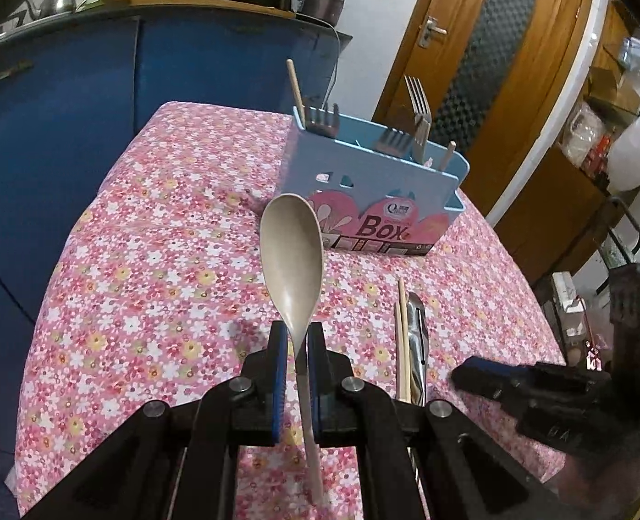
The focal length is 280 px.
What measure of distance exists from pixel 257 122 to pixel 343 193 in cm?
29.3

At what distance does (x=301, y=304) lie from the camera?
5.05 inches

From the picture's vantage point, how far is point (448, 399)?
191 millimetres

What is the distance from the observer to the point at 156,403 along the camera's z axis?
0.210ft

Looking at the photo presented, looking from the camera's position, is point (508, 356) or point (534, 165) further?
point (534, 165)

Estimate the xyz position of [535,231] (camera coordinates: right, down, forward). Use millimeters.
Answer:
(998, -127, 1018)

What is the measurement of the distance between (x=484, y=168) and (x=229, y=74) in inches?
54.06

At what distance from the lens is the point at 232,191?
27.9cm

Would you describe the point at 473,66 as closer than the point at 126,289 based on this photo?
No

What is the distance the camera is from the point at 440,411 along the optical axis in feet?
0.218

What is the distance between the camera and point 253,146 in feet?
1.177

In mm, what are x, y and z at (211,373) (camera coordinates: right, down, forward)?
(-67, 71, 158)

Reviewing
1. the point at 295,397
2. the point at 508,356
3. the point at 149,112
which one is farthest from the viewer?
the point at 149,112

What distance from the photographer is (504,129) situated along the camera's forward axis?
1.150 meters

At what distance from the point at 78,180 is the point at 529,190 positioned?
5.627 feet

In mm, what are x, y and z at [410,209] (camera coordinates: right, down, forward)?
(82, -45, 244)

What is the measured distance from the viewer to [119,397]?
12.4 cm

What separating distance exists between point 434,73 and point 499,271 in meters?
1.257

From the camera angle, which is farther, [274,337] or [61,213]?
[61,213]

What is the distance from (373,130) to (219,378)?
24.1 centimetres

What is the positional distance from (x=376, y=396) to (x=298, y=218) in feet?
0.305

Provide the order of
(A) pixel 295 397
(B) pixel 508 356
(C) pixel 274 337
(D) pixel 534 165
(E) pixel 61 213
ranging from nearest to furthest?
(C) pixel 274 337 → (A) pixel 295 397 → (B) pixel 508 356 → (E) pixel 61 213 → (D) pixel 534 165

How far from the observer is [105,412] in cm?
11.3
